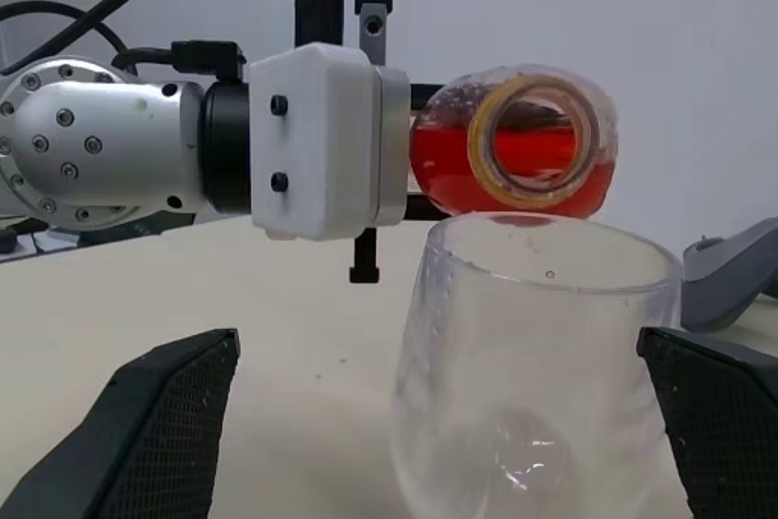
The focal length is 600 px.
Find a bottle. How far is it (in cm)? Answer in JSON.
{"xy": [519, 137], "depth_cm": 16.9}
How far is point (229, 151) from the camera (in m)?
0.20
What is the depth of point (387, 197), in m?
0.18
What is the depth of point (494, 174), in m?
0.17
